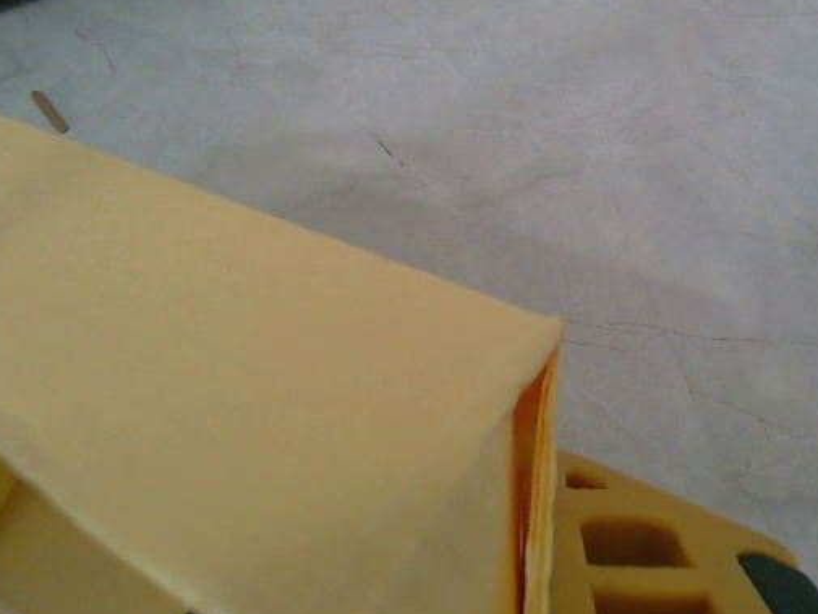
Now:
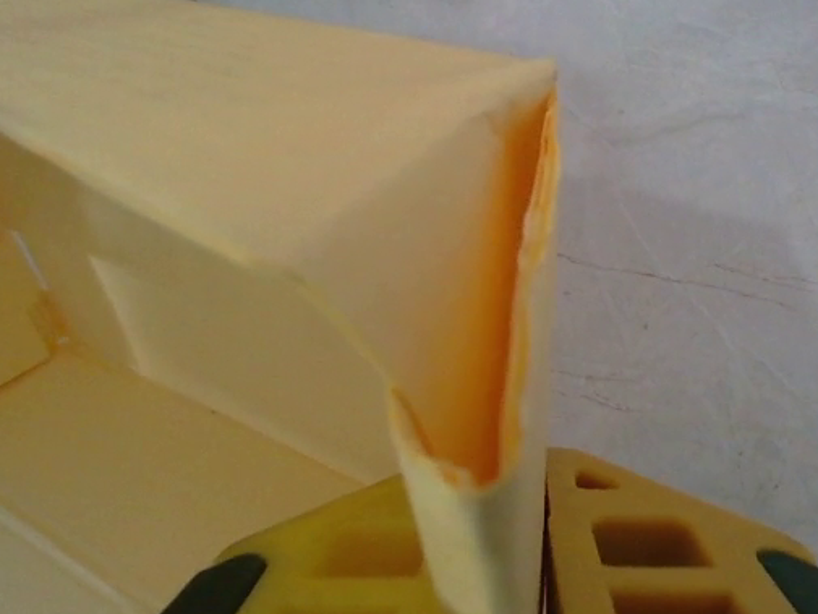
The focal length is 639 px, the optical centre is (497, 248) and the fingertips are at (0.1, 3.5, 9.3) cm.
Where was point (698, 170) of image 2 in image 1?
[538, 228]
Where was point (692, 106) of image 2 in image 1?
[530, 165]
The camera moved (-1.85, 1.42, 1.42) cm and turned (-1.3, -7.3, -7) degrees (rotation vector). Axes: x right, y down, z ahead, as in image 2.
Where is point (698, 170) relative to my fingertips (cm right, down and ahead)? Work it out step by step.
Same point in image 1: (538, 228)
Lens distortion: small
Without the rotation = (538, 228) rotated by (1.3, 7.3, 7) degrees = (624, 223)
Shift in x = 624 − 698 = -74 px
Pixels from centre = 624 − 497 = 127 px
Depth = (focal length × move right − pixels from centre × move ahead) ÷ shift = (639 × (-1.85) − 127 × 1.42) ÷ (-74) = (-1182.15 − 180.34) ÷ (-74) = -1362.49 ÷ (-74) = 18.4 cm
Right of the camera = (x − centre x) × depth ÷ focal length = (698 − 497) × 18.4 ÷ 639 = 5.8 cm
Down from the camera = (y − centre y) × depth ÷ focal length = (170 − 248) × 18.4 ÷ 639 = -2.2 cm
Offset = (right, down, depth) − fingertips = (5.8, -2.2, 18.4) − (0.1, 3.5, 9.3) = (5.7, -5.7, 9.1) cm
Between the fingers? no
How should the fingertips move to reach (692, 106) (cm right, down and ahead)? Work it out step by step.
Same point in image 1: (530, 165)
Lens distortion: small
Without the rotation = (530, 165) rotated by (1.3, 7.3, 7) degrees = (624, 159)
Shift in x = 624 − 692 = -68 px
Pixels from centre = 624 − 497 = 127 px
Depth = (focal length × move right − pixels from centre × move ahead) ÷ shift = (639 × (-1.85) − 127 × 1.42) ÷ (-68) = (-1182.15 − 180.34) ÷ (-68) = -1362.49 ÷ (-68) = 20.0 cm
Right of the camera = (x − centre x) × depth ÷ focal length = (692 − 497) × 20.0 ÷ 639 = 6.1 cm
Down from the camera = (y − centre y) × depth ÷ focal length = (106 − 248) × 20.0 ÷ 639 = -4.4 cm
Offset = (right, down, depth) − fingertips = (6.1, -4.4, 20.0) − (0.1, 3.5, 9.3) = (6.0, -7.9, 10.7) cm
Between the fingers? no
